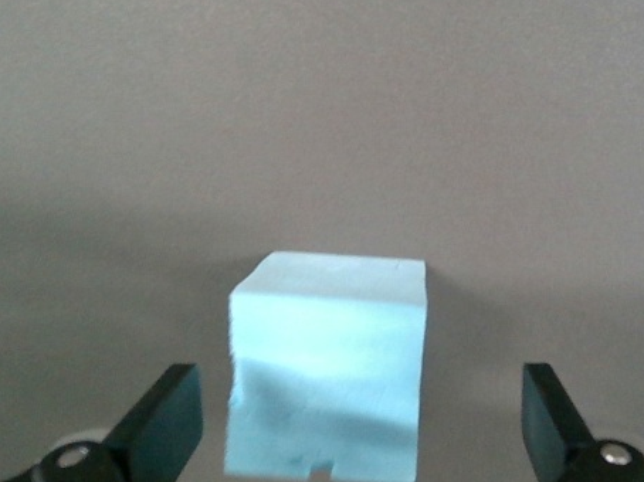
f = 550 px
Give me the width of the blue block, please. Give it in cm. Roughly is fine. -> 6 cm
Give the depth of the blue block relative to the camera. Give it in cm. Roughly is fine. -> 17 cm
